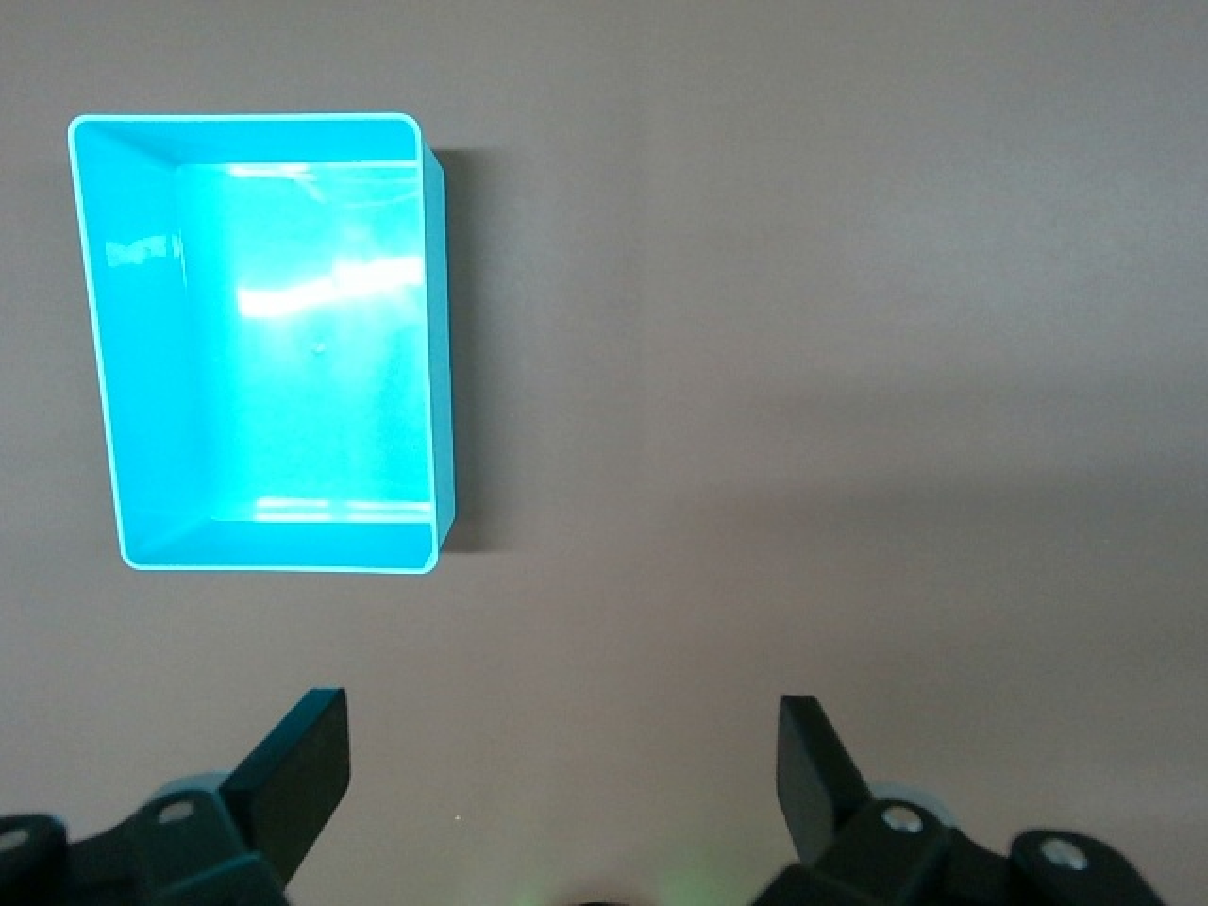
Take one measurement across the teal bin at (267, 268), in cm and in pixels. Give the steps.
Actual size ≈ 32.4 cm
Edges: (254, 115), (270, 568)
Apparent size = sqrt((270 - 254)^2 + (568 - 115)^2) = 453 px
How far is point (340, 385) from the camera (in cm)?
61.7
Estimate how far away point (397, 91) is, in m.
0.570
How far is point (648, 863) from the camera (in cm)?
69.4
